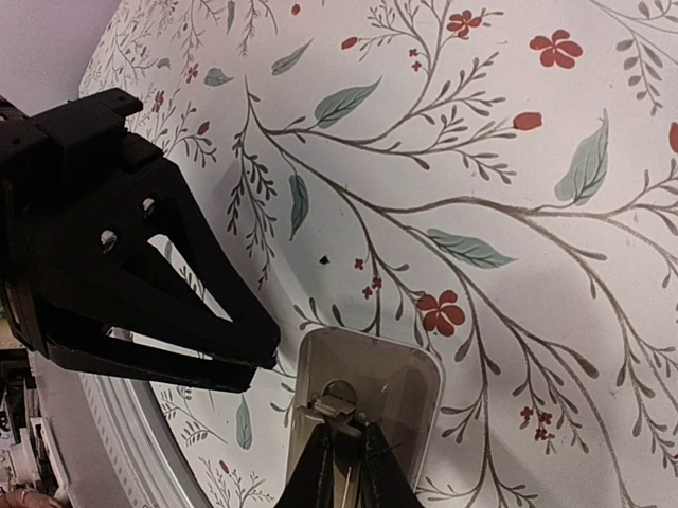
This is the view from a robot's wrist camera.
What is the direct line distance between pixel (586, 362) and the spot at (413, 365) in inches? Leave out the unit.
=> 2.0
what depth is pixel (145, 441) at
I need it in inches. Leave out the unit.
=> 8.6
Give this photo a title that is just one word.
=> Handling
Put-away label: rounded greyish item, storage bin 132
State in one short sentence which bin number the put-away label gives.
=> The label gives bin 132.
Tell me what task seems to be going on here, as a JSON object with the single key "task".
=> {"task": "handling a flat, rounded greyish object with black grippers"}
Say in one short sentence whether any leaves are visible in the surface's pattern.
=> Yes, there are leaves in the pattern.
